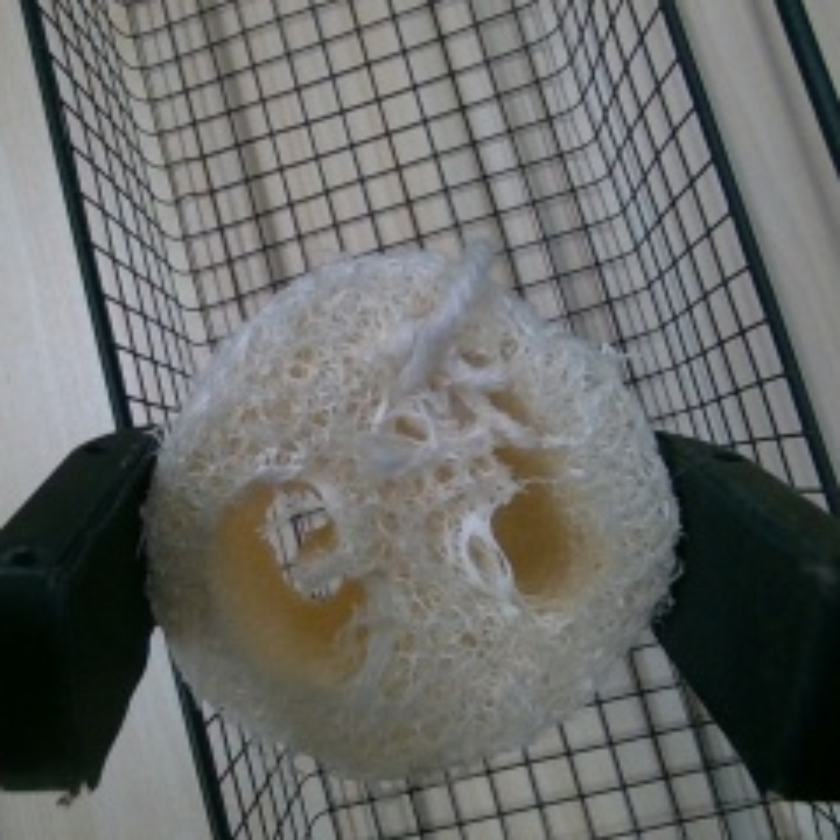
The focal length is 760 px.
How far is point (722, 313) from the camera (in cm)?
23.4
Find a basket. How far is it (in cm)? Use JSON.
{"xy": [292, 131], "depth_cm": 26.2}
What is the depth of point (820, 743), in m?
0.067
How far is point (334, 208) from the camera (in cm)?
25.8
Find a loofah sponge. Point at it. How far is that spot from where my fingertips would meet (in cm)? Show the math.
Where the fingertips would meet: at (384, 463), depth: about 11.2 cm
Loofah sponge: at (411, 509), depth: about 7.2 cm
Ahead = object depth - fingertip depth = 7.2 - 11.2 = -4.0 cm
Right of the fingertips: about -0.1 cm
Down from the fingertips: about 0.2 cm
Total distance = sqrt(ahead^2 + right^2 + down^2) = sqrt((-4.0)^2 + (-0.1)^2 + 0.2^2) = 4.0 cm
